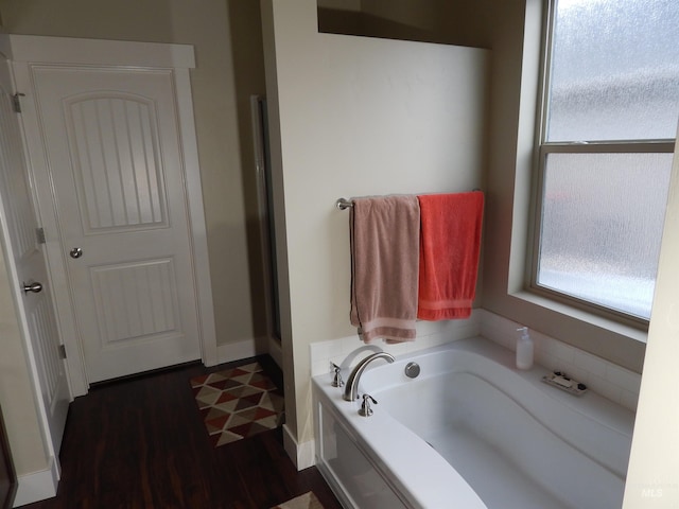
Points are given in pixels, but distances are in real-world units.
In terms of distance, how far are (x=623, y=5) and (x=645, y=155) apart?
583 mm

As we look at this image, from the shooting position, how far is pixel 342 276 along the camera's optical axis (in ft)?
6.70

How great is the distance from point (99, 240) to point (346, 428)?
77.7 inches

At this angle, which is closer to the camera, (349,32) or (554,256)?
(554,256)

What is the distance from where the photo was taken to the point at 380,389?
216cm

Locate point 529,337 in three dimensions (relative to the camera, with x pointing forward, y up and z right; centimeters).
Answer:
(213, -40, 92)

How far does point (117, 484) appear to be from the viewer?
2064 mm

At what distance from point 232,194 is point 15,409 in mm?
1698

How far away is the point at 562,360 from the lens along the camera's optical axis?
203 cm

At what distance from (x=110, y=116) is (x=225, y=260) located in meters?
1.14

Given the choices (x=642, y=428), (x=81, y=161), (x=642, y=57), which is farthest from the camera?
(x=81, y=161)

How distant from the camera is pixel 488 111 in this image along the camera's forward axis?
7.45ft

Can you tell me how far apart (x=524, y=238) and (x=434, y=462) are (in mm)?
1243

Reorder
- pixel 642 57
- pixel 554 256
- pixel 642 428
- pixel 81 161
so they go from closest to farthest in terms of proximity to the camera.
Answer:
1. pixel 642 428
2. pixel 642 57
3. pixel 554 256
4. pixel 81 161

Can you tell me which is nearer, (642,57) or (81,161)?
(642,57)

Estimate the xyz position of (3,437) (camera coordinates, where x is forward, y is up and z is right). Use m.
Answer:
(1.85, -0.77, -1.41)

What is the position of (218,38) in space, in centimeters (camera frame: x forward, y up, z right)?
(280, 137, -77)

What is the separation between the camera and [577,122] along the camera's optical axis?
1944 millimetres

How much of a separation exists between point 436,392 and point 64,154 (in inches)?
98.7

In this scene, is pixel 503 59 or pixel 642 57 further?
pixel 503 59

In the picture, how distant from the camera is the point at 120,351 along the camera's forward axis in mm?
2943

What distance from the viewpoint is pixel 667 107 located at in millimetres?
1599

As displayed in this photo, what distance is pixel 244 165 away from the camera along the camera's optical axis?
119 inches
